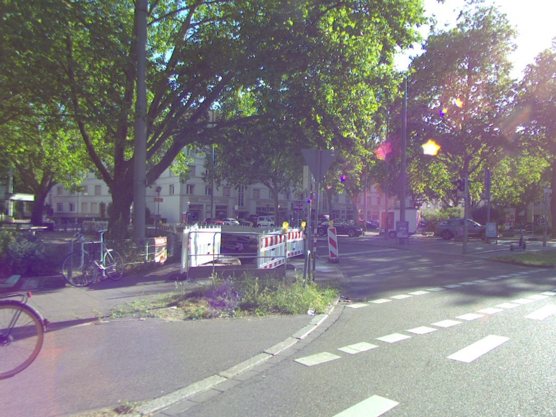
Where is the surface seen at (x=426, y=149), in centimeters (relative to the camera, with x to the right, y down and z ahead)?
(1320, -500, 3907)

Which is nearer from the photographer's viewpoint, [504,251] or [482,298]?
[482,298]

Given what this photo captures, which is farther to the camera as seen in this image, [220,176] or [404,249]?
[220,176]

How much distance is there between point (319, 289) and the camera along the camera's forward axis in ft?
29.3

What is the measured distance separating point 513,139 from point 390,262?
29253 millimetres

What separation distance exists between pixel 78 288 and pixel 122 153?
12.7 metres

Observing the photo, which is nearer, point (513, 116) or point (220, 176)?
point (513, 116)

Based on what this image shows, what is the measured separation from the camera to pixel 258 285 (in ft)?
27.7

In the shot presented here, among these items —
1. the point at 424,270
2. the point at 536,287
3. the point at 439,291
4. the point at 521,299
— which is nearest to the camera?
the point at 521,299

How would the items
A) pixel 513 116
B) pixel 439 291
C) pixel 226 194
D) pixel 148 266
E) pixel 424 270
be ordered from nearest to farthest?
pixel 439 291, pixel 148 266, pixel 424 270, pixel 513 116, pixel 226 194

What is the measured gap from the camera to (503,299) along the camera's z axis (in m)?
8.20

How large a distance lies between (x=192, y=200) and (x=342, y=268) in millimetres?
60024

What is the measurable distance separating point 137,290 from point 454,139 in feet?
126

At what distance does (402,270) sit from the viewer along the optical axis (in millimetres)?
12542

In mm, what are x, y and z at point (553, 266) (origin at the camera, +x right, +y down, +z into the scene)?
(8753, 1783, 14011)

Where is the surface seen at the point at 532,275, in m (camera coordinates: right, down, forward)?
(6.75, 1.71, 11.66)

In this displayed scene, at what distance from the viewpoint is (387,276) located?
11379 mm

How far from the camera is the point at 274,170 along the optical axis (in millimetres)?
54743

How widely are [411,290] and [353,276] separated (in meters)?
2.25

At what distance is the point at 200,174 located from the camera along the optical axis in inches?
2825

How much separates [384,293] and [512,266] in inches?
279

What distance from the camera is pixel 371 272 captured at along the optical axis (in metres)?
12.1

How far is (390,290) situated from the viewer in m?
9.26
